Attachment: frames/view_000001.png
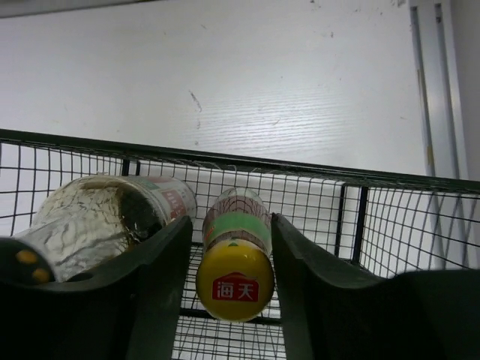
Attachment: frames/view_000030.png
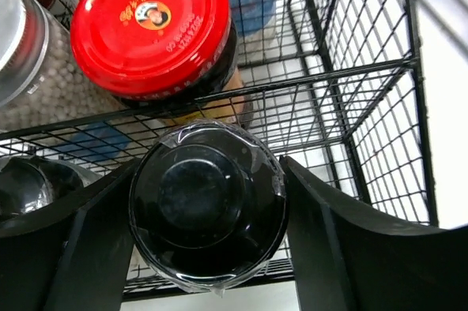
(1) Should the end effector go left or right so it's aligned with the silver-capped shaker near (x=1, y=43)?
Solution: Left, judging by the image.
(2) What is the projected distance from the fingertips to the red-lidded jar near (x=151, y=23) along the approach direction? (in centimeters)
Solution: 2.3 cm forward.
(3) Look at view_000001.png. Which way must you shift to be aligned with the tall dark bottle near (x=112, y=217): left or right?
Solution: I'd say left.
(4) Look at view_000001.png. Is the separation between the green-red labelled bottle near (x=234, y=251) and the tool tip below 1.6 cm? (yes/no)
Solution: no
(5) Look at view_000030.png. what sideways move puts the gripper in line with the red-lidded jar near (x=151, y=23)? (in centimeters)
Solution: 2.2 cm left, more or less.
